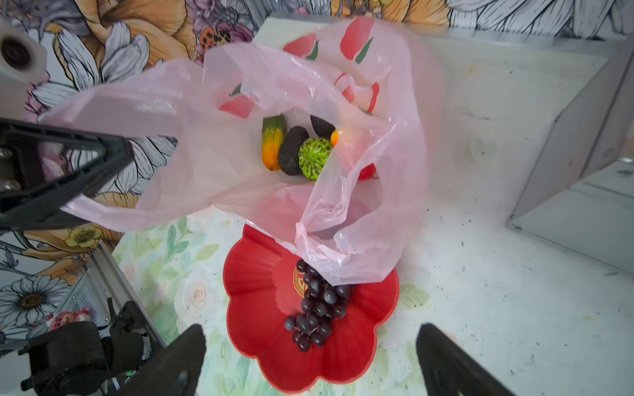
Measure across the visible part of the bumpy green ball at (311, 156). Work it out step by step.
Actual size ~ 5.8 cm
Endpoints: (303, 173), (321, 138)
Size in the image = sqrt((321 - 303)**2 + (173 - 138)**2) = 39 px
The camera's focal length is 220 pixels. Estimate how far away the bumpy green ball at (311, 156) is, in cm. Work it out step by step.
Distance from the camera = focal length * actual size / size in the image = 220 * 5.8 / 39 = 32.7 cm
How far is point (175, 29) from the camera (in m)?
0.510
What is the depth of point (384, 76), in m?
0.239
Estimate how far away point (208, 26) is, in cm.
56.0
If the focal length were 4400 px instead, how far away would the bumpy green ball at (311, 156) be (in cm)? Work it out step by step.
Distance from the camera = focal length * actual size / size in the image = 4400 * 5.8 / 39 = 654.4 cm
